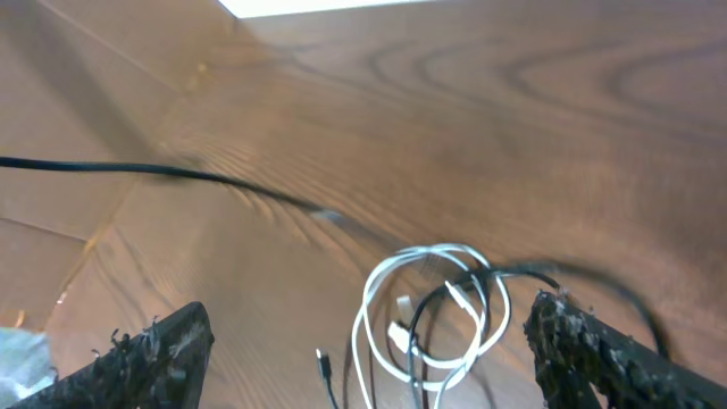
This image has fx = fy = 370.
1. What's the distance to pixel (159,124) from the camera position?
32.1 in
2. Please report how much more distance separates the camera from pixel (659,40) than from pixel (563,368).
8.7 in
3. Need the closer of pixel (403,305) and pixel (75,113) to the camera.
pixel (403,305)
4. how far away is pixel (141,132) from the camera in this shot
31.4 in
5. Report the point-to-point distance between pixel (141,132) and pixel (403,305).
29.1 in
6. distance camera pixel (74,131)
28.3 in
